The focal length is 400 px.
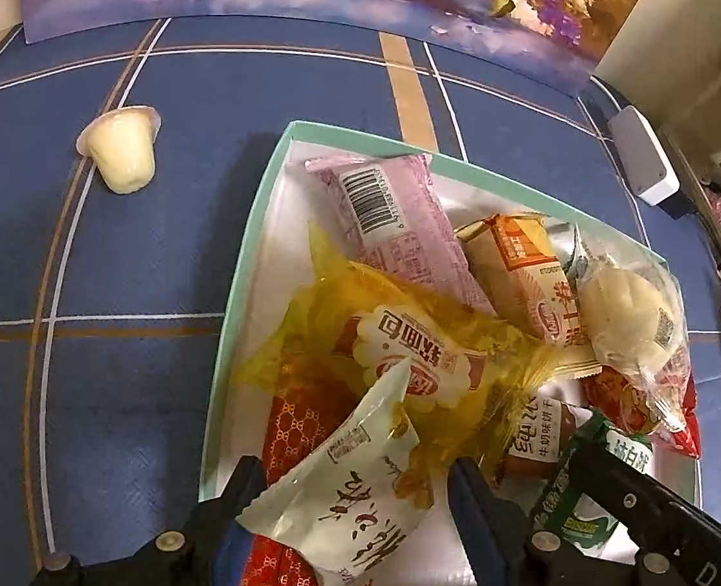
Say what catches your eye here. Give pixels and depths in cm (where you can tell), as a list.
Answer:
- jelly cup [122, 145]: 16.2 cm
- red patterned packet [290, 436]: 14.6 cm
- cream snack packet [349, 501]
- teal-rimmed white tray [252, 241]: 16.3 cm

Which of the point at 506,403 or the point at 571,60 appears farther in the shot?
the point at 571,60

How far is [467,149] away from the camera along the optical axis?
0.872ft

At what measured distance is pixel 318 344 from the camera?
12.8 centimetres

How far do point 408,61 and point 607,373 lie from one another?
11.22 inches

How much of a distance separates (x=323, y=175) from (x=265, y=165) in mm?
43

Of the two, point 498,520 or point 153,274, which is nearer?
point 498,520

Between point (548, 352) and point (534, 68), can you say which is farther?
point (534, 68)

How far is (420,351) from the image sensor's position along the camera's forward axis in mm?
128

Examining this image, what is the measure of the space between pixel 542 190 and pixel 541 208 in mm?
54

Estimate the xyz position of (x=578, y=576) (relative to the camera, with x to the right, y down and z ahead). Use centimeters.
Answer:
(4.2, 5.0, 5.1)

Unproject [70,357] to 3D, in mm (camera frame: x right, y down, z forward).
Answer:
(-132, 23, 145)

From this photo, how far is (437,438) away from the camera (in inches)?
4.83

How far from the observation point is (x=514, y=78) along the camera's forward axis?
348 mm

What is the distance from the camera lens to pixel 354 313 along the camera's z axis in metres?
0.13

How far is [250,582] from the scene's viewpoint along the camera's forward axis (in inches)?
4.61

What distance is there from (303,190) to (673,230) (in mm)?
394

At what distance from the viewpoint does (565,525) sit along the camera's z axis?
12.6 centimetres
